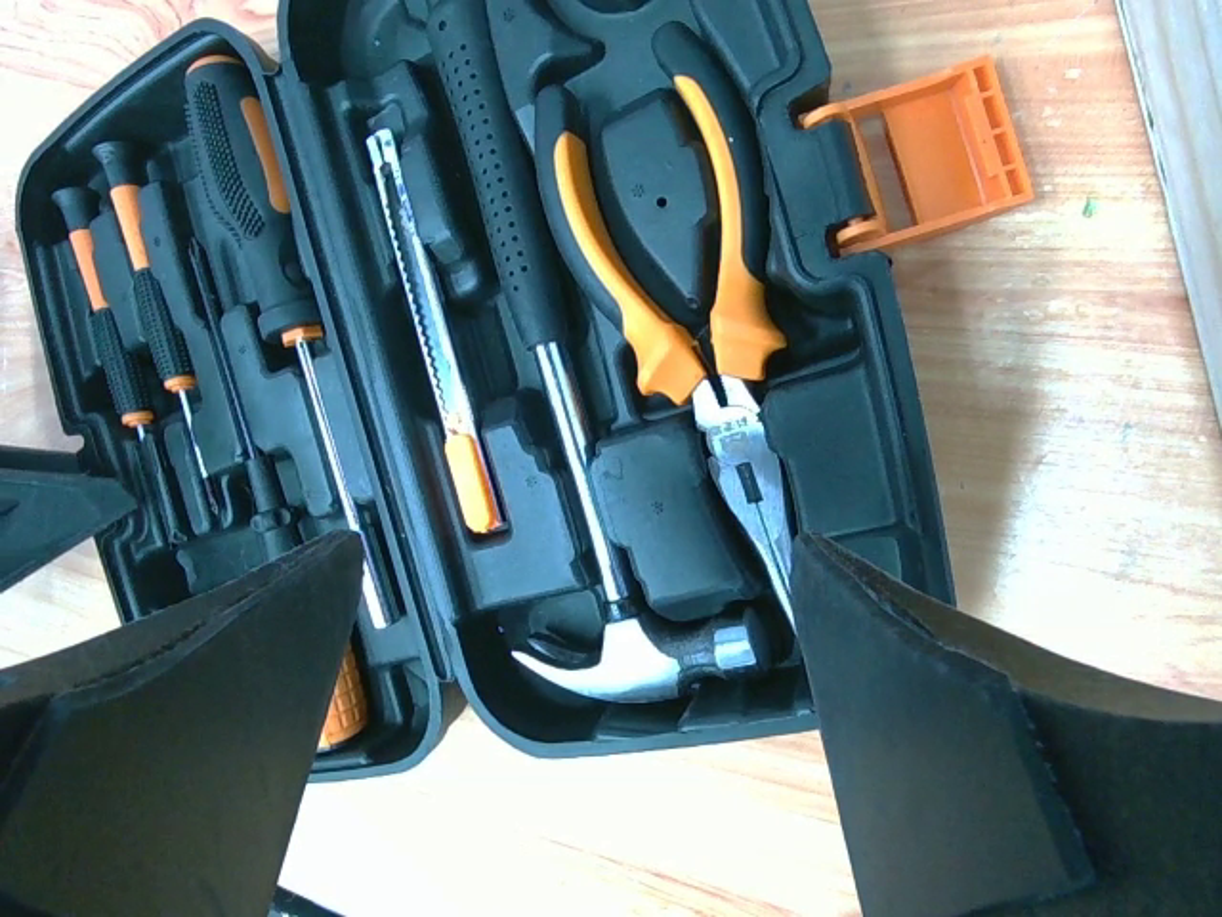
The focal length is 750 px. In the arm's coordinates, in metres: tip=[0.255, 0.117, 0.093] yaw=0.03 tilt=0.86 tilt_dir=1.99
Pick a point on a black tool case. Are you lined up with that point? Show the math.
Black tool case: at (468, 597)
Going straight down, the gripper lands at: (663, 510)
Offset right in the picture ≈ -0.062 m
Offset up in the picture ≈ -0.030 m
Picture right, in the arm's axes = (cos(yaw), sin(yaw)) = (cos(0.03), sin(0.03)) = (1.000, 0.030)
Picture up, in the arm's axes = (-sin(yaw), cos(yaw)) = (-0.030, 1.000)
Move = offset right * picture right + offset up * picture up = -0.062 * (1.000, 0.030) + (-0.030) * (-0.030, 1.000) = (-0.061, -0.032) m
New position = tip + move = (0.255, 0.117) + (-0.061, -0.032) = (0.194, 0.085) m
Distance to move = sqrt((-0.061)^2 + (-0.032)^2) = 0.069 m
Lined up (within 0.02 m)? 0.069 >= 0.02, so no
